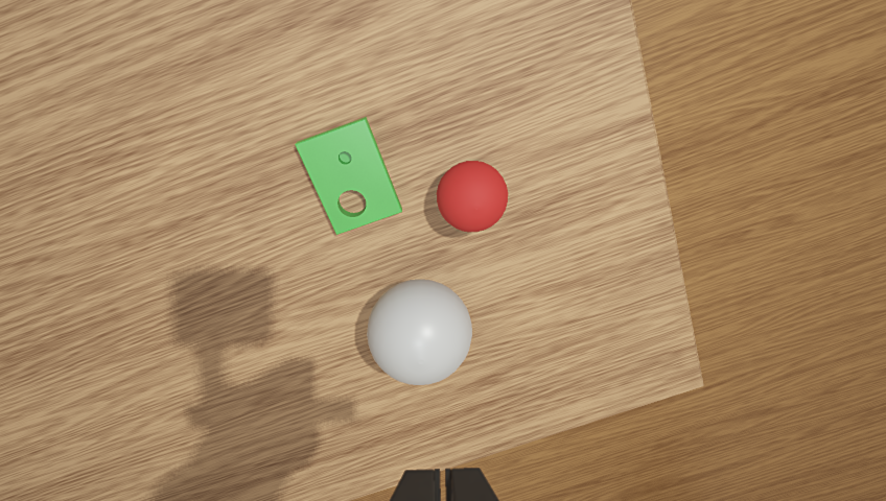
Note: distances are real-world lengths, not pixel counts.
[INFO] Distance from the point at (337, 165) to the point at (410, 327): 105 mm
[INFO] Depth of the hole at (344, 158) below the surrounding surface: 6 mm
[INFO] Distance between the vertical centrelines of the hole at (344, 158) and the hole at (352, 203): 29 mm
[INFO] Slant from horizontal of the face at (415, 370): 13°
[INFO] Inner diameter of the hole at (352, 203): 18 mm
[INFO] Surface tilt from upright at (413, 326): 53°
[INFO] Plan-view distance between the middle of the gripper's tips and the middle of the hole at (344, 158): 44 mm
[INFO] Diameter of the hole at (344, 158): 8 mm
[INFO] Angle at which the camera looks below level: 67°
